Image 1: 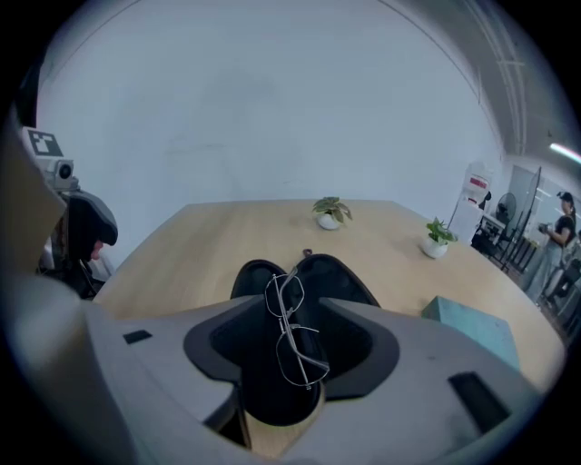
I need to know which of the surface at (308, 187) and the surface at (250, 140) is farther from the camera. surface at (308, 187)
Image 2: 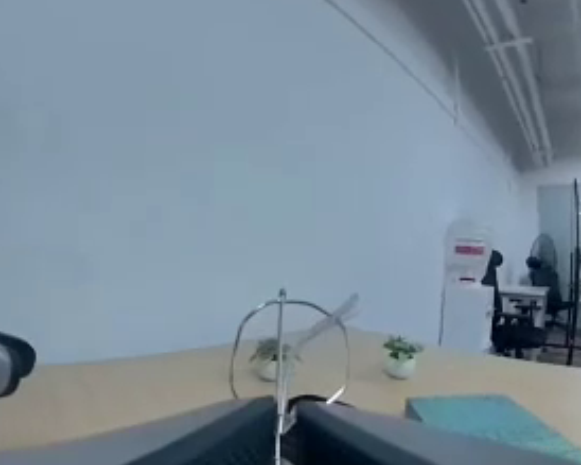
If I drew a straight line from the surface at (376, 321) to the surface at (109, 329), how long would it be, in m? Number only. 1.159
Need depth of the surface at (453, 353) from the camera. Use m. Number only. 0.778
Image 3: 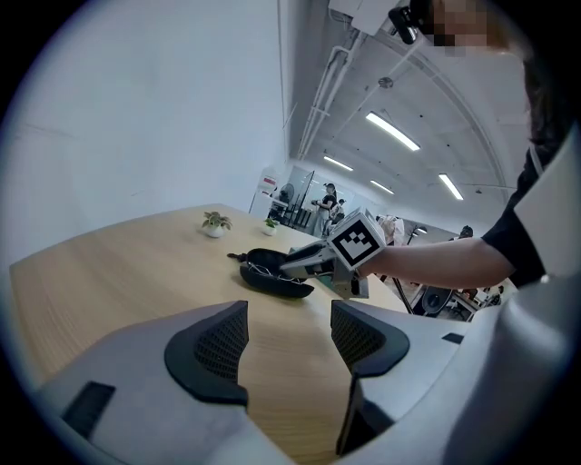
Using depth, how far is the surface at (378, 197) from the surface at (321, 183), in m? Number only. 2.318
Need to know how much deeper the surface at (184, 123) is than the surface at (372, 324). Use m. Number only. 0.323
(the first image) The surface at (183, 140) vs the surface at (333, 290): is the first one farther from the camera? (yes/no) yes
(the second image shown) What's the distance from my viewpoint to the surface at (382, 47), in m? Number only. 1.636
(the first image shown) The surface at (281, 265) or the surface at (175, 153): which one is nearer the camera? surface at (281, 265)
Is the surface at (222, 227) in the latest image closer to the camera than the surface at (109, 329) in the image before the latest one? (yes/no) yes
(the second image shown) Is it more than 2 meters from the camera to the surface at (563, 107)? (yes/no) yes
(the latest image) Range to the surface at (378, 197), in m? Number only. 4.773
